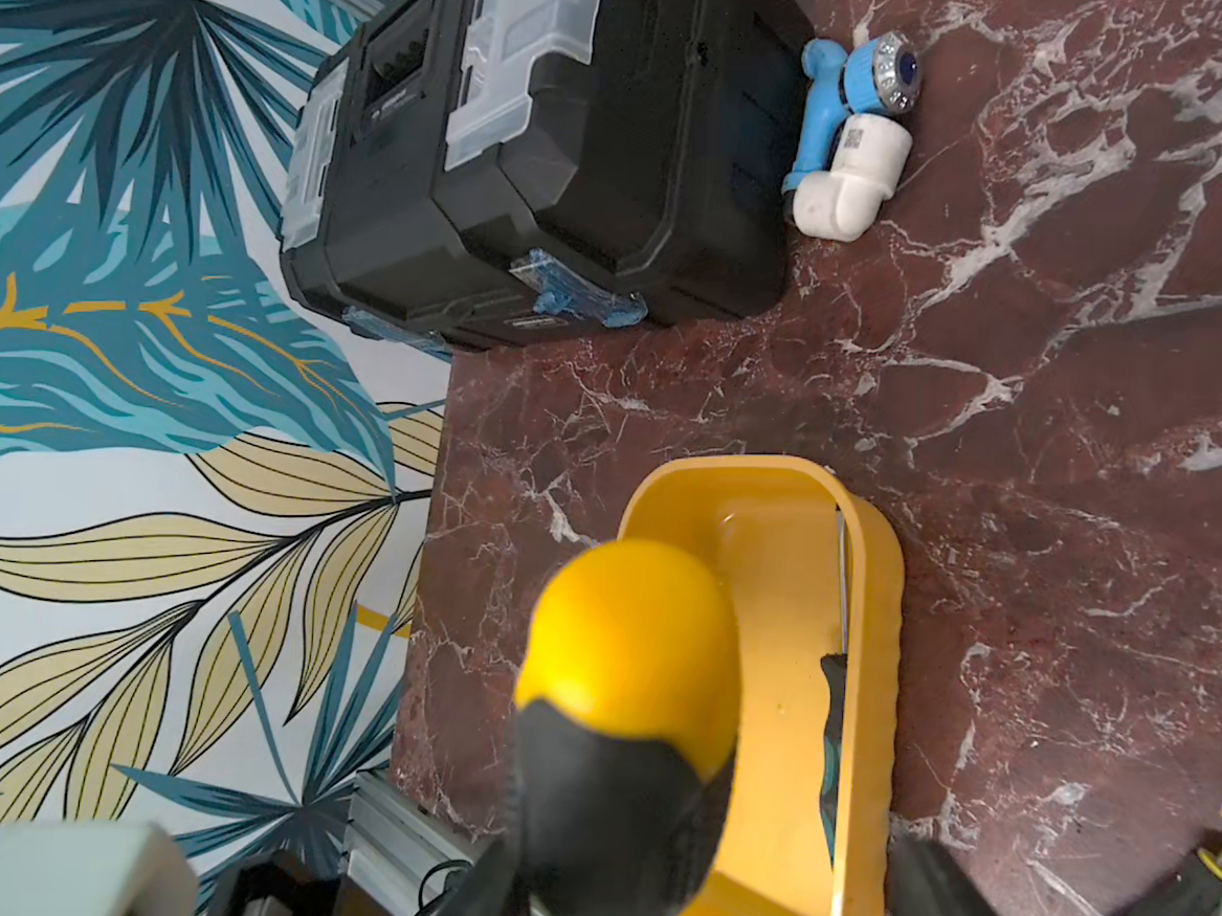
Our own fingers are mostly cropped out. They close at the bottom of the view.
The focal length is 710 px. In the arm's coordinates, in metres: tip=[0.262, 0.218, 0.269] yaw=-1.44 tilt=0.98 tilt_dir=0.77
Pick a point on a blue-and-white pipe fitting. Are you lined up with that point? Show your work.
Blue-and-white pipe fitting: pixel (847, 137)
Where the gripper would land if lowered straight down: (1146, 752)
Error right in the image ≈ -0.092 m
Error up in the image ≈ 0.287 m
Image right, in the arm's axes = (cos(yaw), sin(yaw)) = (cos(-1.44), sin(-1.44)) = (0.130, -0.991)
Image up, in the arm's axes = (-sin(yaw), cos(yaw)) = (0.991, 0.130)
Move = error right × image right + error up × image up = -0.092 × (0.130, -0.991) + 0.287 × (0.991, 0.130) = (0.272, 0.128) m
Goal = tip + move = (0.262, 0.218) + (0.272, 0.128) = (0.534, 0.346) m
Length of the move = √(0.272² + 0.128²) = 0.301 m
Lined up (within 0.02 m)? 0.301 ≥ 0.02, so no
